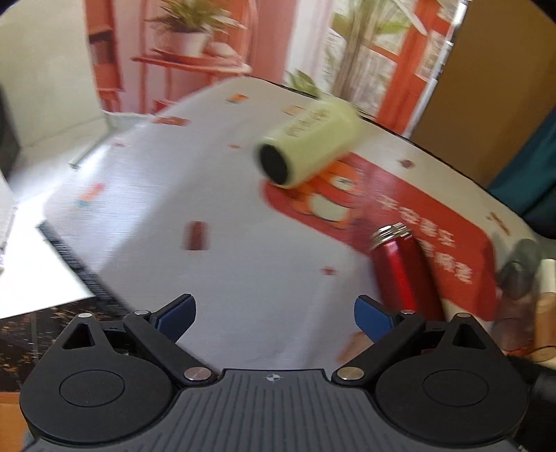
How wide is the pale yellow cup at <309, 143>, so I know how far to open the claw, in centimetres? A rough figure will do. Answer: 7 cm
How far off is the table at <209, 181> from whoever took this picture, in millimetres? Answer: 308 mm
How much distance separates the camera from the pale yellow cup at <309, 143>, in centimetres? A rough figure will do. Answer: 28 cm
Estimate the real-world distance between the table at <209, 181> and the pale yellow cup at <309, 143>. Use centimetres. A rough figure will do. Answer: 13 cm
